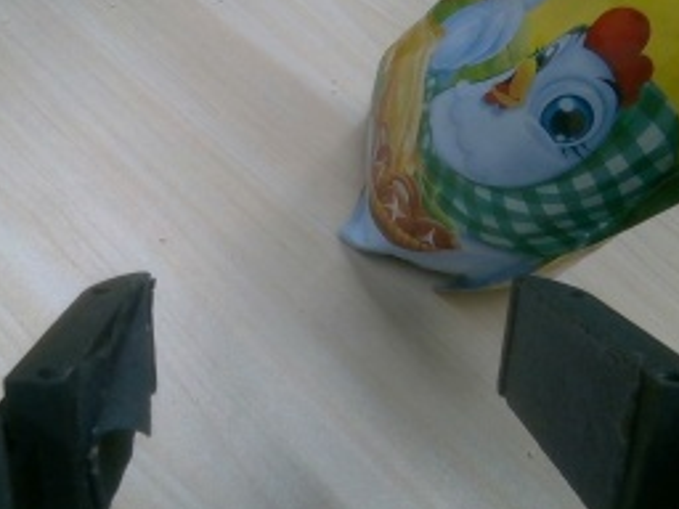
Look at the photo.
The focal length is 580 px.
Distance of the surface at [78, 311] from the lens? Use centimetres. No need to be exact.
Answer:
8cm
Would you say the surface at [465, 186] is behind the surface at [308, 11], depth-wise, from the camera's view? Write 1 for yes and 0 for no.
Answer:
0
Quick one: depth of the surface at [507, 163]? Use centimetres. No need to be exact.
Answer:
13cm
